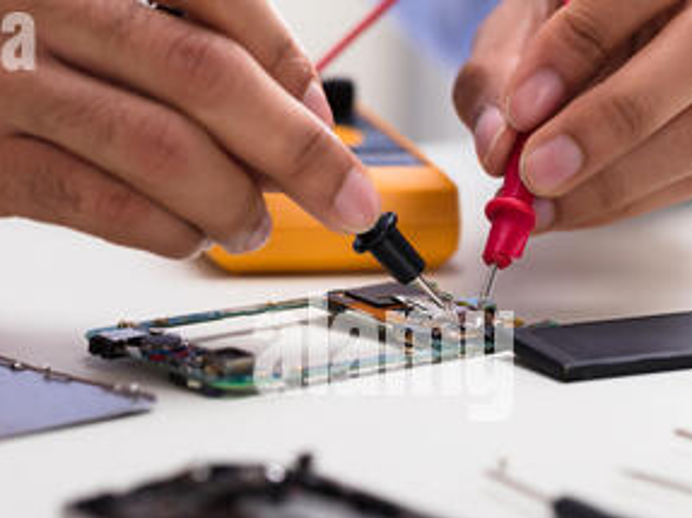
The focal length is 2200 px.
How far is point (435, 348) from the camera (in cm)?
69.5
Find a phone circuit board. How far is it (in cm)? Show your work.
Location: (305, 338)
Endpoints: (92, 352), (517, 324)
Apparent size = √((517 − 92)² + (352 − 324)²) = 426 px
Physical size ≈ 13.6 cm
Depth = focal length × physical size ÷ apparent size = 2200 × 13.6 ÷ 426 = 70.2 cm
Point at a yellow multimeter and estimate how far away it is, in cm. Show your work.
Location: (394, 189)
Endpoints: (230, 271), (435, 167)
Apparent size = √((435 − 230)² + (271 − 167)²) = 230 px
Physical size ≈ 8.5 cm
Depth = focal length × physical size ÷ apparent size = 2200 × 8.5 ÷ 230 = 81.3 cm
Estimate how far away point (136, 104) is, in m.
0.676
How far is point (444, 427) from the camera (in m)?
0.616
